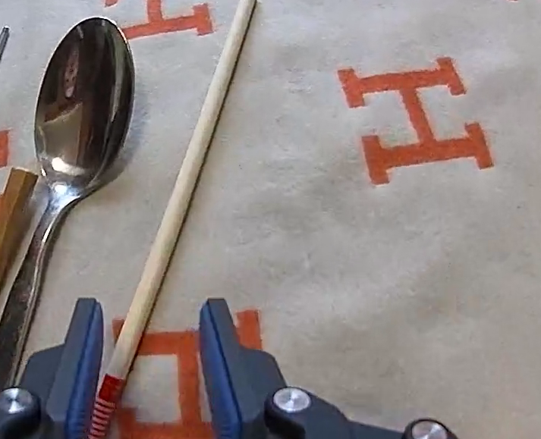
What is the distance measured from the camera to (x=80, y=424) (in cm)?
7.6

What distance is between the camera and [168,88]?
162 millimetres

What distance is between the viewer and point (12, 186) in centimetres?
14.1

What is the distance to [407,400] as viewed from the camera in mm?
125

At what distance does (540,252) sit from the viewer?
0.443 ft

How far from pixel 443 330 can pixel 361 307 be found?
1.06 inches

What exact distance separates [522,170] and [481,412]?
0.256 ft

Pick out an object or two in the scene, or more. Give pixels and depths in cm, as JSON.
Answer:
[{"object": "wooden chopstick", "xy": [194, 155], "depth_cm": 15.0}]

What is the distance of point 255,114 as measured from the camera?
0.512 feet

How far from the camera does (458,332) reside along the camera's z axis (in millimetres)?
130

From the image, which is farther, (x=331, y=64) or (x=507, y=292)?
(x=331, y=64)

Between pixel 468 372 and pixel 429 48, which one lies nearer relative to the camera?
pixel 468 372

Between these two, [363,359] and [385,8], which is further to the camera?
[385,8]

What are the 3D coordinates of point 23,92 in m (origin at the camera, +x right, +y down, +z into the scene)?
(-0.100, -0.053, 0.167)

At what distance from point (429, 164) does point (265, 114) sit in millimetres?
58

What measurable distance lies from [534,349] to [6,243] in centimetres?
17.8

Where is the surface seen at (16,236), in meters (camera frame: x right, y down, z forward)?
(-0.088, 0.007, 0.145)

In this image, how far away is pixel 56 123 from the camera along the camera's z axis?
142 millimetres
